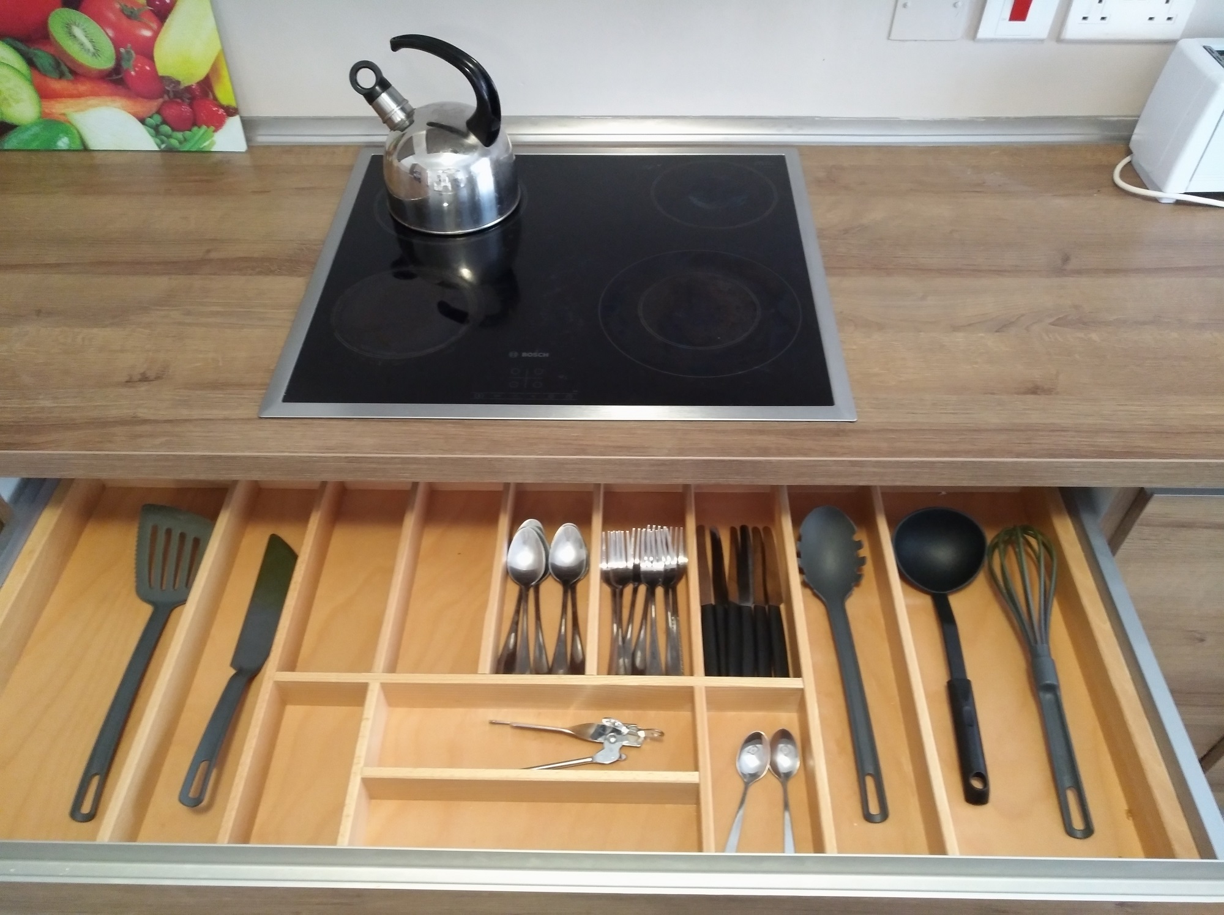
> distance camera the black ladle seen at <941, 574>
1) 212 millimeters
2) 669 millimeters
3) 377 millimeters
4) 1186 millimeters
4
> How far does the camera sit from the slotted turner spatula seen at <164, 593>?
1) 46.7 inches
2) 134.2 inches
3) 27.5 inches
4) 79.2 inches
1
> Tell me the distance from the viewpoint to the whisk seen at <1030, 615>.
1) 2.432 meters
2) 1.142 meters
2
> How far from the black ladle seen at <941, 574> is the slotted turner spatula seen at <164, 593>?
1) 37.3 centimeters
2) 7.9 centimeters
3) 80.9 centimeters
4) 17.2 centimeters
3
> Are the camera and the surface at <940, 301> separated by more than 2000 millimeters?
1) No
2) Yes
1
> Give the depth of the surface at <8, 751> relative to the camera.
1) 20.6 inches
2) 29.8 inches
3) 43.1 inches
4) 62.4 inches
3
